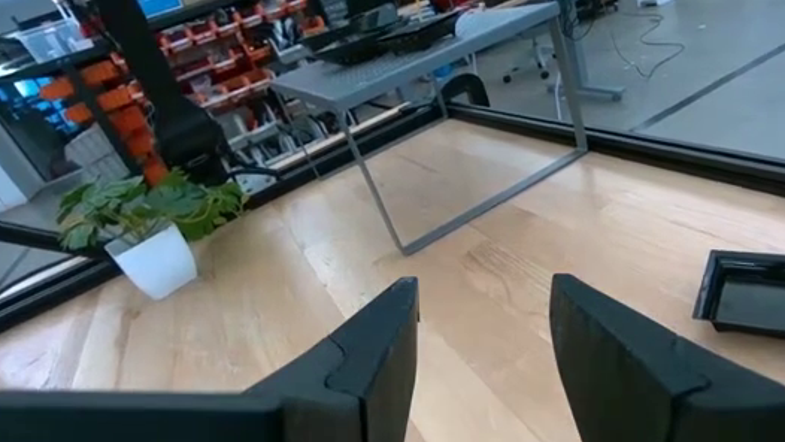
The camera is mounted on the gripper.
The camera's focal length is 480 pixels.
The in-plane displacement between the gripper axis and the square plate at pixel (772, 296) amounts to 18 centimetres right and 8 centimetres down.
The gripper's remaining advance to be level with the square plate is 14 centimetres.
